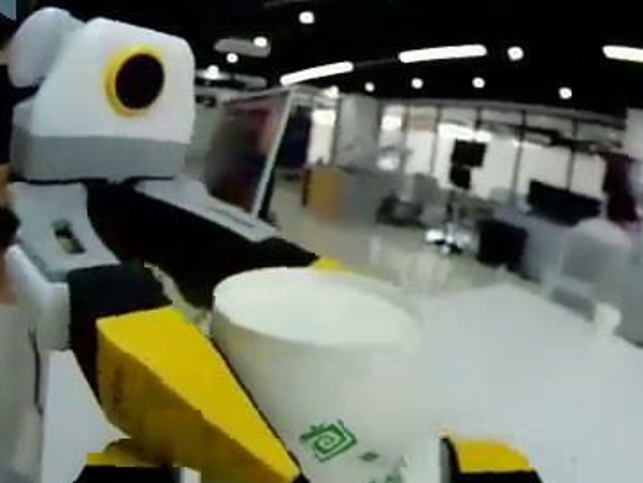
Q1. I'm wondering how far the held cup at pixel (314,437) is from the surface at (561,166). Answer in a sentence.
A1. distance from the surface at (561,166) to the held cup at pixel (314,437) is roughly 6159mm

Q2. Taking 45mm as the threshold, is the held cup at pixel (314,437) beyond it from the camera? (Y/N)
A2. Y.

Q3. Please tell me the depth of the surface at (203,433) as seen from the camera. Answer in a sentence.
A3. From the lens, the surface at (203,433) is about 62mm away.

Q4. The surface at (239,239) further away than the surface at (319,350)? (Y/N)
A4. Y.

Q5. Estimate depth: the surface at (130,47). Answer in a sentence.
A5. From the lens, the surface at (130,47) is about 117mm away.

